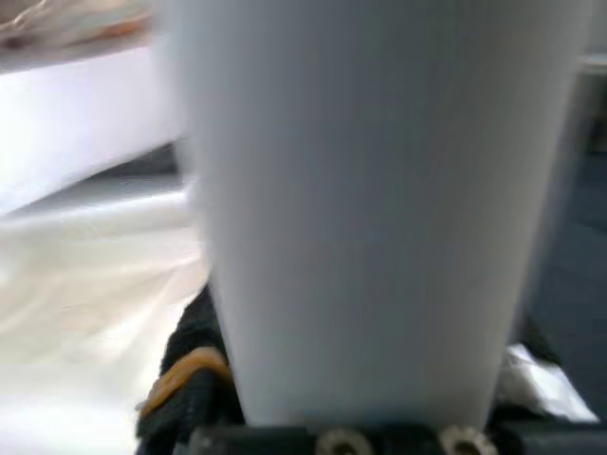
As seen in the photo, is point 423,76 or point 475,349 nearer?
point 423,76

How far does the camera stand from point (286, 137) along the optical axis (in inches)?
1.95

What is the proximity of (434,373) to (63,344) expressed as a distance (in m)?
0.300

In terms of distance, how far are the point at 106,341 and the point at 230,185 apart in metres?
0.271

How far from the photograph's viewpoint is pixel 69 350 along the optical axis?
27.4 cm

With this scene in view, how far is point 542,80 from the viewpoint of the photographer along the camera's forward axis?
4.6 centimetres

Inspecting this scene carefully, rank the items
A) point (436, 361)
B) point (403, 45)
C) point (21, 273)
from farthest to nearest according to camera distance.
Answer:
point (21, 273) > point (436, 361) > point (403, 45)

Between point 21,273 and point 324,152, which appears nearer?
point 324,152

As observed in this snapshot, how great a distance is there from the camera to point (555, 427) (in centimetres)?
5.5

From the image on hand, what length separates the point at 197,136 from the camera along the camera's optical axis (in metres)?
0.055

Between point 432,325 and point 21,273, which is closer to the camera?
point 432,325

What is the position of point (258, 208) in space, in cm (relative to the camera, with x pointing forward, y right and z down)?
(5.5, -0.7, -0.2)

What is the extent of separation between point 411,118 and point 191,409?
0.058 m

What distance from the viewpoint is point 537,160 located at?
5.1 centimetres

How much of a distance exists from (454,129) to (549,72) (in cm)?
1.3

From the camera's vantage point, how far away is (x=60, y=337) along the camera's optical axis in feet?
0.937

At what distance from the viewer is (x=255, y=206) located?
0.055 metres

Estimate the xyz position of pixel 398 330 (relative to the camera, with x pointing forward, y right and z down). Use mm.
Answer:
(60, 15, 16)

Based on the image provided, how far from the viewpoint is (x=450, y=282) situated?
2.23 inches

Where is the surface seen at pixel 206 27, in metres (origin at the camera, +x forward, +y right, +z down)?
(0.047, -0.012, -0.024)

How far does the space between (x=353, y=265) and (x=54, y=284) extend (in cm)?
36.5

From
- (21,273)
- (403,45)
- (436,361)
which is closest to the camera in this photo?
(403,45)

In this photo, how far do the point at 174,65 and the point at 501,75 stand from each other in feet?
0.138
